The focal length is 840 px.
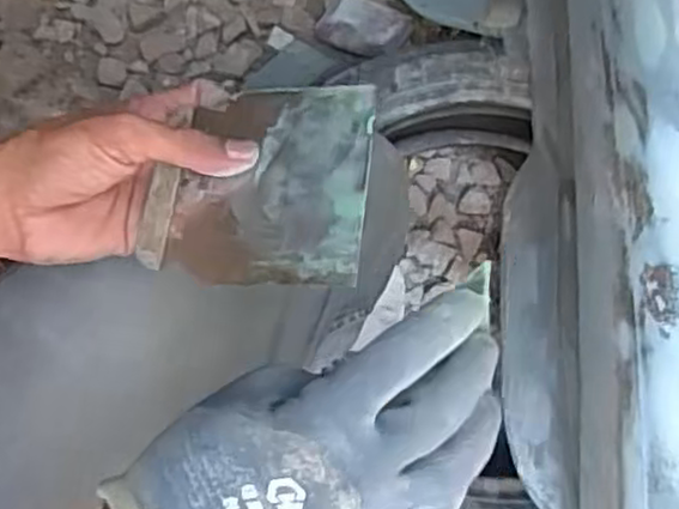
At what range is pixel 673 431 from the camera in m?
0.340

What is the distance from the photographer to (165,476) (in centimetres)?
35.4

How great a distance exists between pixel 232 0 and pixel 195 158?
1.697ft

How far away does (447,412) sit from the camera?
0.354m

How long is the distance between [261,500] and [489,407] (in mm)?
118

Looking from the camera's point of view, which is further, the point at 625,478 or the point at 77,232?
the point at 77,232

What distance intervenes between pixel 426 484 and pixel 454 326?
0.069 meters

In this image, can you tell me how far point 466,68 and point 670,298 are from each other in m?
0.465

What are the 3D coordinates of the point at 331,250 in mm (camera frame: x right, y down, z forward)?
(-4, -2, 421)

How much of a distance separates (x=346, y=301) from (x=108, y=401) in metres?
0.150

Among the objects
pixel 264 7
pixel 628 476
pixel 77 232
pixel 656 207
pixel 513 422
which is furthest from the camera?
pixel 264 7

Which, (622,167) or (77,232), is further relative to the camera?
(77,232)

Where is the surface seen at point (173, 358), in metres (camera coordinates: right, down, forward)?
(-0.095, 0.060, 0.487)

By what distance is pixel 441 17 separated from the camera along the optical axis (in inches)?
30.32

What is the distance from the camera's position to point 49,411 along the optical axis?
472 mm

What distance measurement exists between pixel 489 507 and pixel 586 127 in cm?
33.6

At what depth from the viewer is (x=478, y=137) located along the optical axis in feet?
2.683

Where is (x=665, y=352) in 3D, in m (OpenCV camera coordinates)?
(0.131, 0.039, 0.334)

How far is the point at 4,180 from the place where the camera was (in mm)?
424

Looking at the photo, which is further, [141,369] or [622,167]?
[141,369]

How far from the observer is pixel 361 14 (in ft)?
2.874

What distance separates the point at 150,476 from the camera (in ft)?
1.178

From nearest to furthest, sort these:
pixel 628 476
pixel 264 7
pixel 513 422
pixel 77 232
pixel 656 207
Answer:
1. pixel 656 207
2. pixel 628 476
3. pixel 77 232
4. pixel 513 422
5. pixel 264 7
